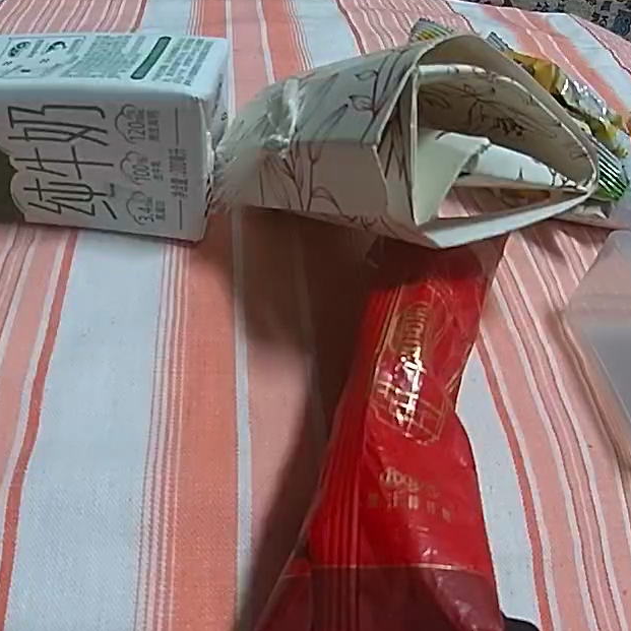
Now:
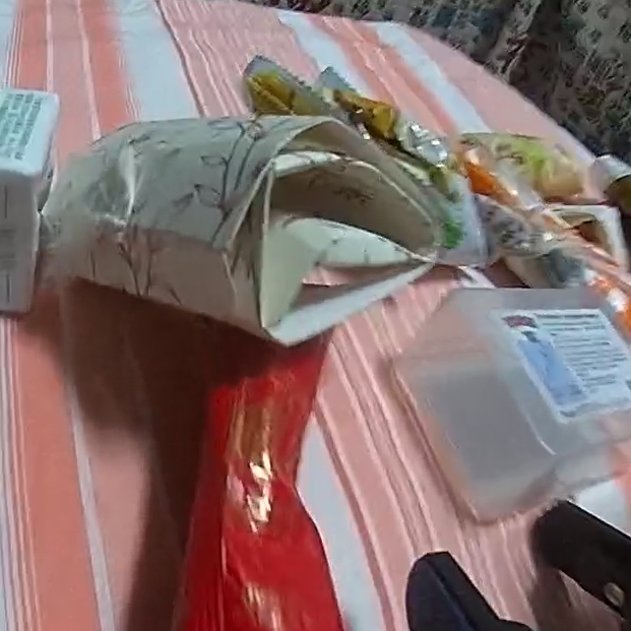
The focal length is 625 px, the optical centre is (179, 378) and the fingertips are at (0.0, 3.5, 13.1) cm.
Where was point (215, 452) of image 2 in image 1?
[367, 349]
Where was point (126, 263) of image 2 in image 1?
[291, 180]
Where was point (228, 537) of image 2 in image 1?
[370, 421]
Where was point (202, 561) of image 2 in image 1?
[343, 449]
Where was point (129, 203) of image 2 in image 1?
[292, 123]
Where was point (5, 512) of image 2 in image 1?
[158, 413]
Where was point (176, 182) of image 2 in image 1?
[334, 98]
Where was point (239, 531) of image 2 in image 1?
[383, 417]
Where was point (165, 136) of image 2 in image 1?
[326, 70]
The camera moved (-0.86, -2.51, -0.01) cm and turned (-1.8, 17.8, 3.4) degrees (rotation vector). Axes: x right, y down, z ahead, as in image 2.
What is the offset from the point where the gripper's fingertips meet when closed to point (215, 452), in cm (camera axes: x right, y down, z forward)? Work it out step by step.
Same point in image 1: (367, 349)
Lens distortion: small
Without the rotation = (367, 349) rotated by (1.8, -17.8, -3.4) degrees = (165, 326)
Parallax in y = 326 - 452 = -126 px
Pixels from centre = 326 - 378 = -52 px
Depth = (focal length * move down - pixels from centre * move ahead) / parallax = (625 * (-2.51) - (-52) * (-0.01)) / (-126) = (-1568.75 - 0.52) / (-126) = -1569.27 / (-126) = 12.5 cm
Right of the camera = (x - centre x) * depth / focal length = (215 - 179) * 12.5 / 625 = 0.7 cm
Down from the camera = (y - centre y) * depth / focal length = (452 - 378) * 12.5 / 625 = 1.5 cm
From the fingertips = (right, down, depth) - fingertips = (0.7, 1.5, 12.5) - (0.0, 3.5, 13.1) = (0.7, -2.0, -0.6) cm
Between the fingers? no
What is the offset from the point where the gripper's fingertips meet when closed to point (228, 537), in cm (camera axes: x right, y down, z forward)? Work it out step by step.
Same point in image 1: (370, 421)
Lens distortion: small
Without the rotation = (370, 421) rotated by (1.8, -17.8, -3.4) degrees = (172, 394)
Parallax in y = 394 - 537 = -143 px
Pixels from centre = 394 - 378 = 16 px
Depth = (focal length * move down - pixels from centre * move ahead) / parallax = (625 * (-2.51) - 16 * (-0.01)) / (-143) = (-1568.75 - (-0.16)) / (-143) = -1568.59 / (-143) = 11.0 cm
Right of the camera = (x - centre x) * depth / focal length = (228 - 179) * 11.0 / 625 = 0.9 cm
Down from the camera = (y - centre y) * depth / focal length = (537 - 378) * 11.0 / 625 = 2.8 cm
From the fingertips = (right, down, depth) - fingertips = (0.9, 2.8, 11.0) - (0.0, 3.5, 13.1) = (0.9, -0.7, -2.1) cm
Between the fingers? maybe
